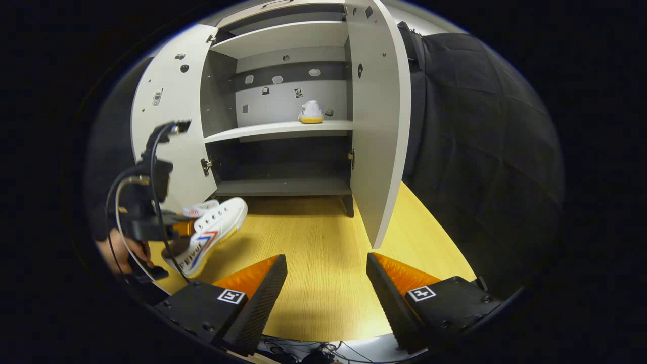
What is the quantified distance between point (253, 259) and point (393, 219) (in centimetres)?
48.7

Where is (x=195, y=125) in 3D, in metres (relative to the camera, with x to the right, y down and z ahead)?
(-0.380, -0.206, 0.330)

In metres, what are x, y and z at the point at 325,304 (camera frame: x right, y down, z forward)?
(0.004, 0.297, 0.268)

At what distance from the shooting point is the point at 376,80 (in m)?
0.19

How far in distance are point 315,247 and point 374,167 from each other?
0.31 m

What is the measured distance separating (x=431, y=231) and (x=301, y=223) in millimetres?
465

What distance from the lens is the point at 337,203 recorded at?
63.4 cm

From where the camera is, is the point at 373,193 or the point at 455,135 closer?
the point at 373,193

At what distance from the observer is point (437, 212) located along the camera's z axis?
0.82 metres

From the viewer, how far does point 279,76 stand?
0.52 meters

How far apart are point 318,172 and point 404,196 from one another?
1.356 feet

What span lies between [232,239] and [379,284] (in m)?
0.49

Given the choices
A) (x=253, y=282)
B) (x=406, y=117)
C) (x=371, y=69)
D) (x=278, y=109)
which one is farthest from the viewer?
(x=278, y=109)

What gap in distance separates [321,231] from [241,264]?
0.27 m

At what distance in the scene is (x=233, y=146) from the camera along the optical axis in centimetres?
60.5

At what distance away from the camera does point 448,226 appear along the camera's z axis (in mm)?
732

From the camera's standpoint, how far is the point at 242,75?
482mm

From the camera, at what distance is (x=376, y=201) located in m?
0.27

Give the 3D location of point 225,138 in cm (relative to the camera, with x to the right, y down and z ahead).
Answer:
(-28.6, -15.6, 38.5)

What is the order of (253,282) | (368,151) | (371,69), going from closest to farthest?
(253,282) < (371,69) < (368,151)

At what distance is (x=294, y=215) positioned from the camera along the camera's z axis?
0.57 metres

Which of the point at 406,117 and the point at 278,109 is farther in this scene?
the point at 278,109
